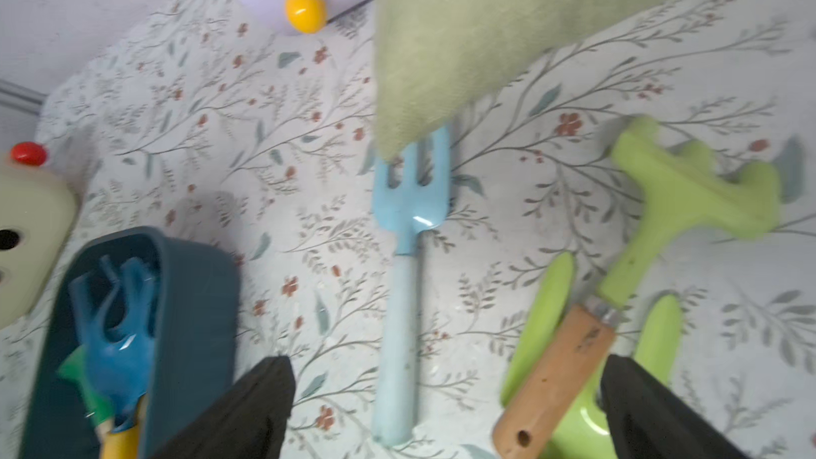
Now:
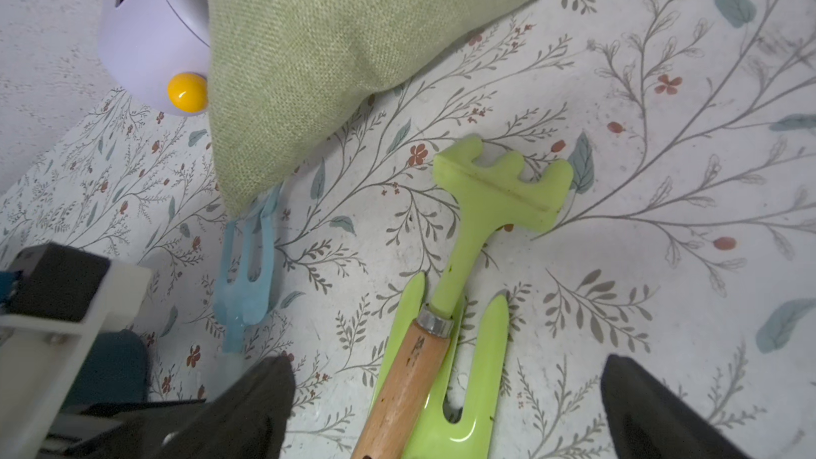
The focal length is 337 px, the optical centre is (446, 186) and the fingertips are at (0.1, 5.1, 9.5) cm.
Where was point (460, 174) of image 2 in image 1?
[655, 160]
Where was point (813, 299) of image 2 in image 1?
out of view
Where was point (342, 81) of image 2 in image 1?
[549, 33]
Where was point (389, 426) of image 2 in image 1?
[551, 407]
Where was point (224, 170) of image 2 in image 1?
[391, 108]
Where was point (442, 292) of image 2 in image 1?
[617, 282]
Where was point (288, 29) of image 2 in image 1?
out of view
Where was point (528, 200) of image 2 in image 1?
[739, 204]
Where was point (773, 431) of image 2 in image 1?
out of view
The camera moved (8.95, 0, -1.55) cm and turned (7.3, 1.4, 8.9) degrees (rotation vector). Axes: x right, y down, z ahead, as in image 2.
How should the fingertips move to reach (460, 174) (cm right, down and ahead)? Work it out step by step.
Same point in image 1: (655, 160)
Lens distortion: small
Corrected for the turn = (655, 160) rotated by (-7.3, -1.4, -8.9) degrees = (639, 172)
Disparity in x = 639 - 460 = 179 px
Pixels from centre = 639 - 446 = 193 px
Depth = (focal length · move right - pixels from centre · move ahead) / disparity = (337 · 8.95 - 193 · (-1.55)) / 179 = (3016.15 - (-299.15)) / 179 = 3315.3 / 179 = 18.5 cm
Right of the camera = (x - centre x) · depth / focal length = (460 - 446) · 18.5 / 337 = 0.8 cm
Down from the camera = (y - centre y) · depth / focal length = (174 - 186) · 18.5 / 337 = -0.7 cm
From the fingertips = (right, down, depth) - fingertips = (0.8, -0.7, 18.5) - (0.1, 5.1, 9.5) = (0.7, -5.8, 9.0) cm
Between the fingers? no
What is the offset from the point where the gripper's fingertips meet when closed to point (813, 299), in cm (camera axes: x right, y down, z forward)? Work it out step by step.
Same point in image 1: out of view, so can't triangulate
Depth ≈ 13.5 cm
Right of the camera ≈ 14.8 cm
Down from the camera ≈ 4.2 cm
From the fingertips = (right, down, depth) - fingertips = (14.8, 4.2, 13.5) - (0.1, 5.1, 9.5) = (14.7, -0.9, 4.0) cm
Between the fingers? no
